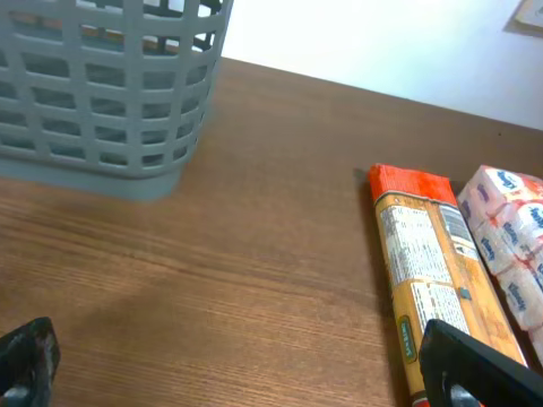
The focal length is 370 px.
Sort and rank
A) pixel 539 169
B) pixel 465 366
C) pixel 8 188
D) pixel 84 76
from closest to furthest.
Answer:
pixel 465 366
pixel 84 76
pixel 8 188
pixel 539 169

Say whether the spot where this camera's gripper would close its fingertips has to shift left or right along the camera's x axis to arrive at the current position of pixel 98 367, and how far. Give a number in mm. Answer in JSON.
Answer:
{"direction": "left", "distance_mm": 94}

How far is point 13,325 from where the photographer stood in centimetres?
21.3

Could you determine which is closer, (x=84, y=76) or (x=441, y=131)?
(x=84, y=76)

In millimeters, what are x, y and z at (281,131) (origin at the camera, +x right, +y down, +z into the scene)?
(11, -88, 452)

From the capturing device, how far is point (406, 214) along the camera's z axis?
13.27 inches

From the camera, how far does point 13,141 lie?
25.3cm

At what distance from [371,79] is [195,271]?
0.46 m

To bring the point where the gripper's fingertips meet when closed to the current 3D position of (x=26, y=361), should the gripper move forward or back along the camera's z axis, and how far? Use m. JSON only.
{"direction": "back", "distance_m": 0.018}

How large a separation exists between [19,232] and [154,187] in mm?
107

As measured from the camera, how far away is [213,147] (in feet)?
1.30

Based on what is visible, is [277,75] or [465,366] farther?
[277,75]

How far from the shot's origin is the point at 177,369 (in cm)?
22.1

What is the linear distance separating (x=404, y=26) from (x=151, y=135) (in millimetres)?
450

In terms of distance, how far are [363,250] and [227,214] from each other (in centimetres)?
12.6

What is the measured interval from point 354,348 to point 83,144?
240mm

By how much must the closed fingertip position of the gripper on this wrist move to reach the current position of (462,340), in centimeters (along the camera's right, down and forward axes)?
(5.0, -0.5, -1.2)

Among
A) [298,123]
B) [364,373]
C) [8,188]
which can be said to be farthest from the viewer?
[298,123]

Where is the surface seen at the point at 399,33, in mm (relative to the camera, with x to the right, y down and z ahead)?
(186, -249, 549)

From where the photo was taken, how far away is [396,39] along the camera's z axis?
554 millimetres

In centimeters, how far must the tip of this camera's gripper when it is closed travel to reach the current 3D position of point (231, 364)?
15.5

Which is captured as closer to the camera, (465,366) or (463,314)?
(465,366)

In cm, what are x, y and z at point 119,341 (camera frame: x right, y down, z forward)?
(-9.6, 8.7, 22.3)

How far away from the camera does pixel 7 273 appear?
0.23 m

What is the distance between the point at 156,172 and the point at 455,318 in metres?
0.24

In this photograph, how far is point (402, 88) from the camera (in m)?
0.61

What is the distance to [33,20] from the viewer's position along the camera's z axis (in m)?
0.19
